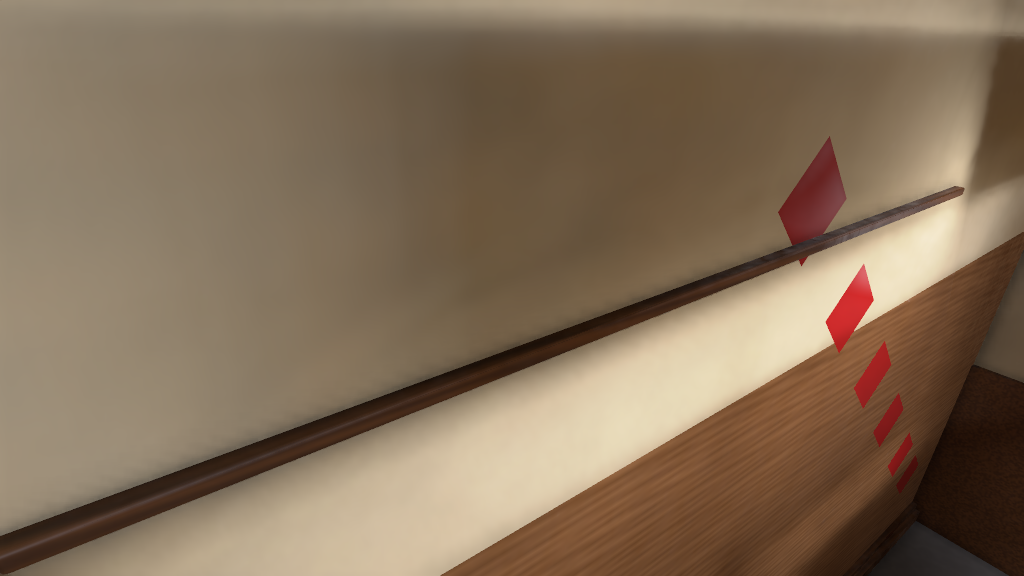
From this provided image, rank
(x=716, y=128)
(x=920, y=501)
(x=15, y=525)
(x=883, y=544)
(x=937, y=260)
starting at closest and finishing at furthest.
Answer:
(x=15, y=525) < (x=716, y=128) < (x=937, y=260) < (x=883, y=544) < (x=920, y=501)

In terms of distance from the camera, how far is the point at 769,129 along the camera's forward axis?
71.8 centimetres

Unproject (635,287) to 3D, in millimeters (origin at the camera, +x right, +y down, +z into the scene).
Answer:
(159, -1, 669)

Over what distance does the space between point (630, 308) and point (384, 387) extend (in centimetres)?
32.9

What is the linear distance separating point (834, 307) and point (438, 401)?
0.931 metres

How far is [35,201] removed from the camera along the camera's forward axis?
30.8 centimetres

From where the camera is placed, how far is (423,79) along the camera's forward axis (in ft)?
1.367

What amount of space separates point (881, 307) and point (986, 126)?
0.489 metres

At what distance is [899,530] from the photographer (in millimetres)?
2343

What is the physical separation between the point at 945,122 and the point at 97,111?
1395 millimetres

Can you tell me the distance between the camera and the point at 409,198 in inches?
17.54

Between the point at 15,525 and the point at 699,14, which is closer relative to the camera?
the point at 15,525

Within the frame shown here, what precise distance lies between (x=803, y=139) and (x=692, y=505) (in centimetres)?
69.2

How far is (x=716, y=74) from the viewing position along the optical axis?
61.6 centimetres

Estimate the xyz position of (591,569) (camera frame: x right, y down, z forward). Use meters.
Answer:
(0.132, 0.469, 0.865)

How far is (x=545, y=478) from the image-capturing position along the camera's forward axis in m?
0.701

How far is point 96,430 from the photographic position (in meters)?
0.369

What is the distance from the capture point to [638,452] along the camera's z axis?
0.820 meters

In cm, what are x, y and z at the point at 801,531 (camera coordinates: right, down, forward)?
(85.1, 71.6, 152.6)

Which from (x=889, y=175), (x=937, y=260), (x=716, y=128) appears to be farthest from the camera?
(x=937, y=260)

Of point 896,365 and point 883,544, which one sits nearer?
point 896,365

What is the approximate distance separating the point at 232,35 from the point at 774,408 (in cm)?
111.9

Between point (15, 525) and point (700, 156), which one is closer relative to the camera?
point (15, 525)
